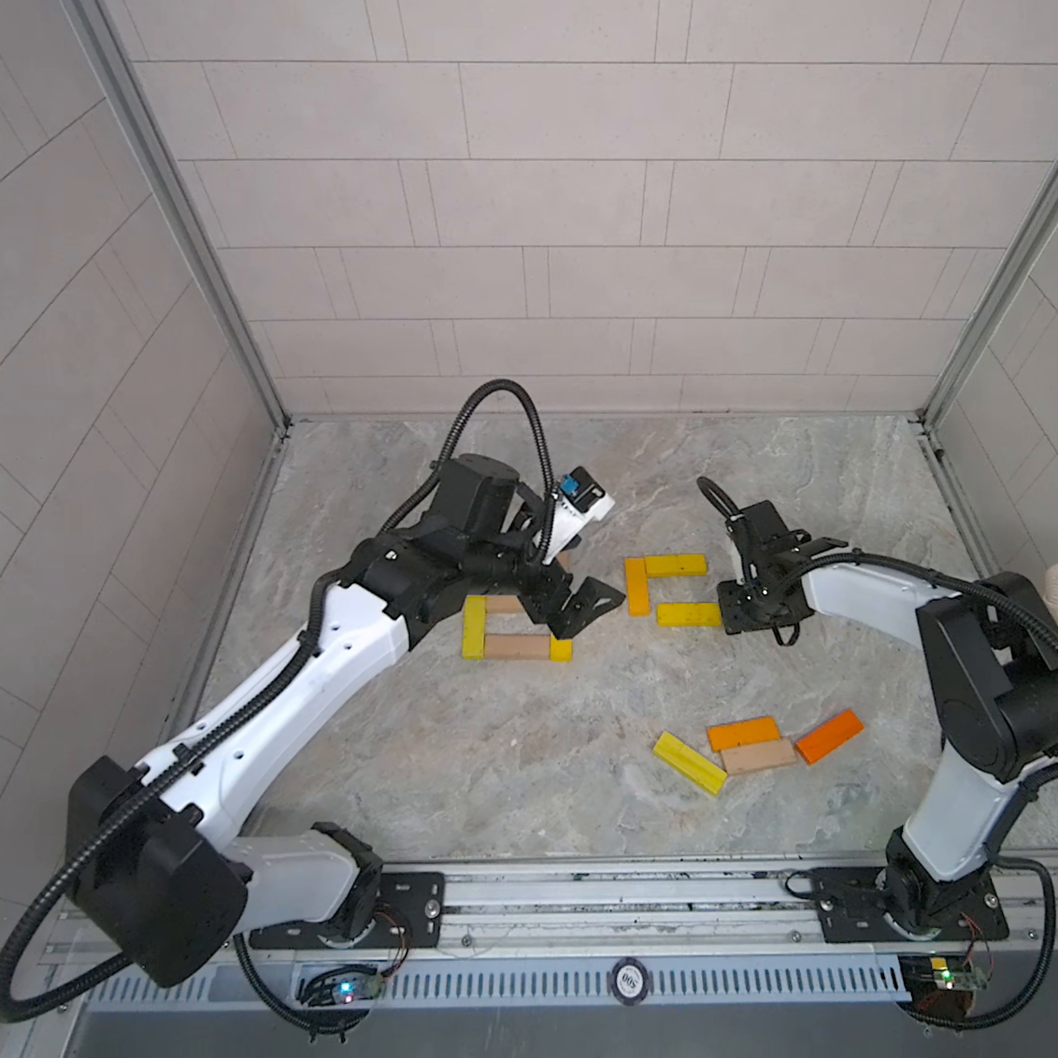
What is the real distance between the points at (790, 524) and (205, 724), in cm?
85.9
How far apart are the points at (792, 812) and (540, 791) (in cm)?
30.0
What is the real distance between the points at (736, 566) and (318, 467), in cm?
69.9
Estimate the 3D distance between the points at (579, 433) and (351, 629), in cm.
75.4
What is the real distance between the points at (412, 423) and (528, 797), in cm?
66.2
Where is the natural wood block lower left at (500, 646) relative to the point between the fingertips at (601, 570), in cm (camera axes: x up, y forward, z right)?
-13.3, 20.4, -13.2
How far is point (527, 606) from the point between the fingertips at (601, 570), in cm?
10.5
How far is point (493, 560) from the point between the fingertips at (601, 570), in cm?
15.6
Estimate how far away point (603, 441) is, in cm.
119.9
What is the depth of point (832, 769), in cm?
84.6
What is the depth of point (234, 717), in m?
0.439
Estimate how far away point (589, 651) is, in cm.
94.7
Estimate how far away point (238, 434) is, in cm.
114.9
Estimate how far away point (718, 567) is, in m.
1.034
